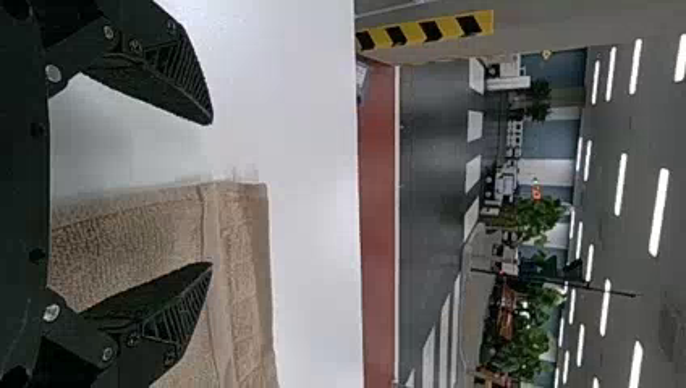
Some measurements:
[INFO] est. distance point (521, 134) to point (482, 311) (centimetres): 739
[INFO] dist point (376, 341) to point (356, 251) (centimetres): 271
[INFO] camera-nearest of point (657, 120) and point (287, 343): point (287, 343)
